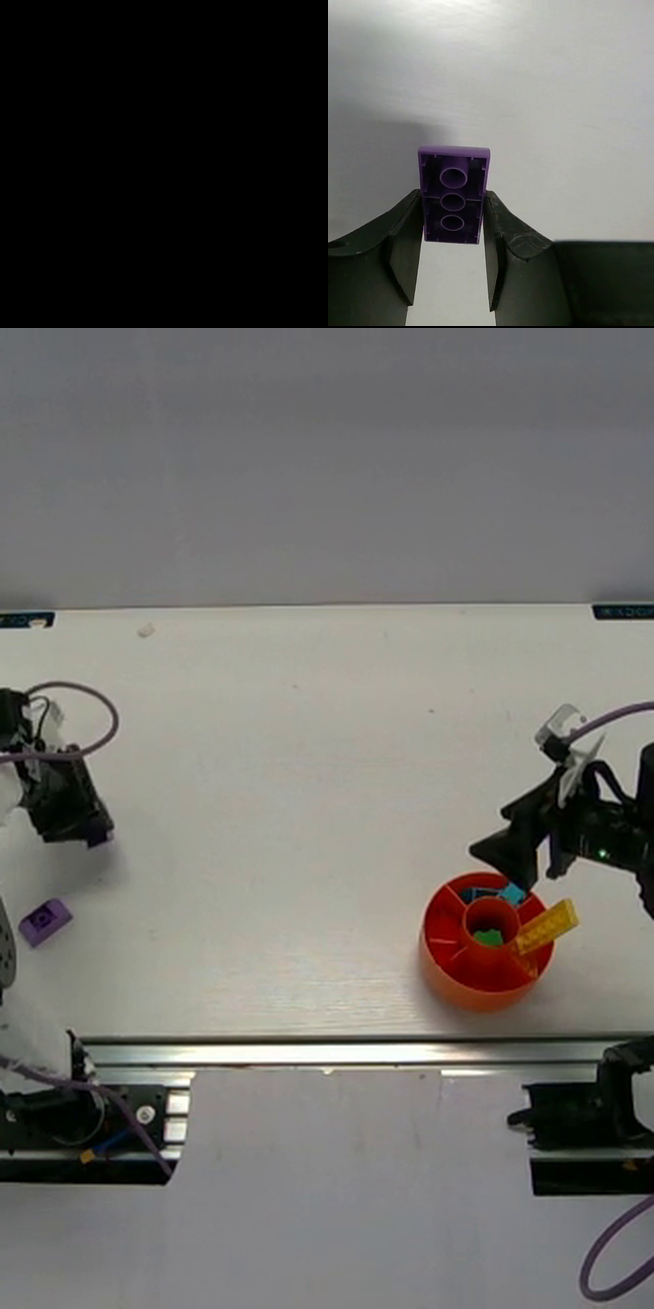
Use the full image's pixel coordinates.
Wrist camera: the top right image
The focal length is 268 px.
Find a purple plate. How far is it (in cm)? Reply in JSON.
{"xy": [453, 193], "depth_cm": 12.9}
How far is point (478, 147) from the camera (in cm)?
19.1
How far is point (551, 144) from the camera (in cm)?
20.9
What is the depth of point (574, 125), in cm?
20.6
